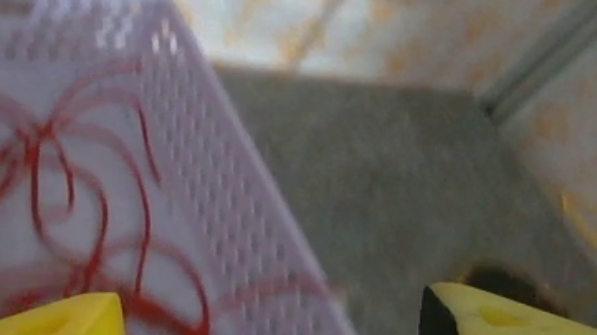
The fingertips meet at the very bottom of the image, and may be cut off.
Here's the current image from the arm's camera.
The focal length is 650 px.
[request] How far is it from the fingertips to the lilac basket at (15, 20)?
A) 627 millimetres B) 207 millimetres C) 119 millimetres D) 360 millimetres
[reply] D) 360 millimetres
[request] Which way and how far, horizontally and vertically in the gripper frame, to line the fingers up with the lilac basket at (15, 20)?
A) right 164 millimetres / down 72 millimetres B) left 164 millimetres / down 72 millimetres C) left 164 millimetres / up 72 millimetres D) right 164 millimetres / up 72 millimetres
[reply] B) left 164 millimetres / down 72 millimetres
